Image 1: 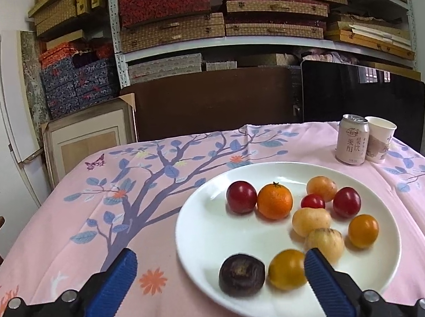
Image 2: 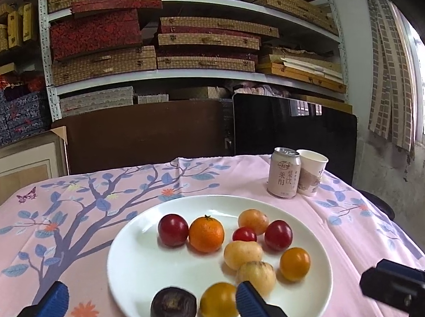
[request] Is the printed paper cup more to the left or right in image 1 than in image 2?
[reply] Right.
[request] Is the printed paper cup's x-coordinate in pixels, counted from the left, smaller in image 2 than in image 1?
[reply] Yes.
